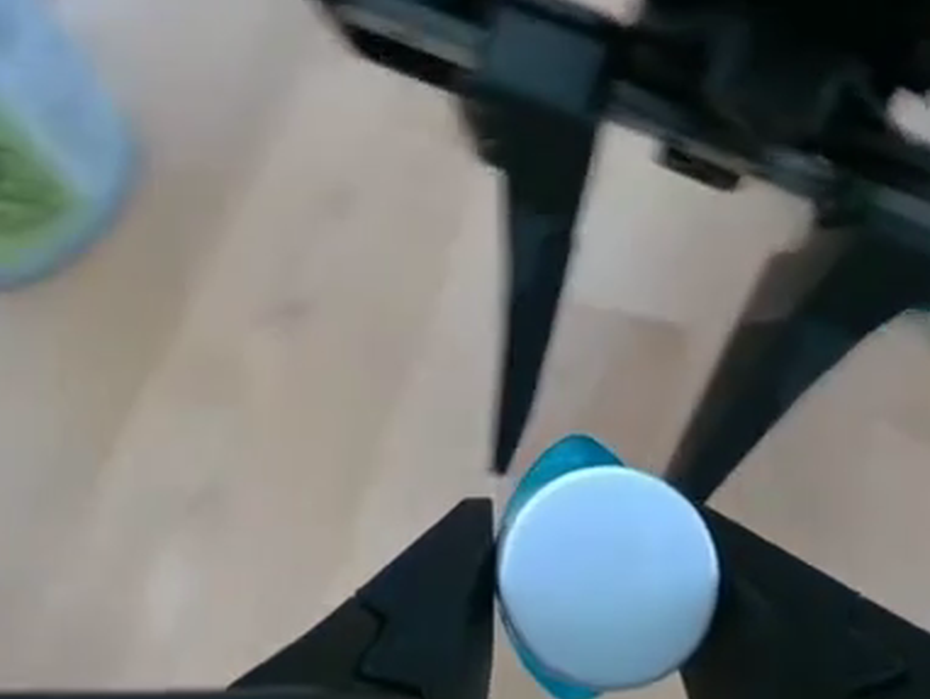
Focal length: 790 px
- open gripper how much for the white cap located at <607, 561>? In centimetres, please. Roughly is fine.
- Roughly 2cm.
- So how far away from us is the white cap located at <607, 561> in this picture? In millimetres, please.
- 84mm from the camera.
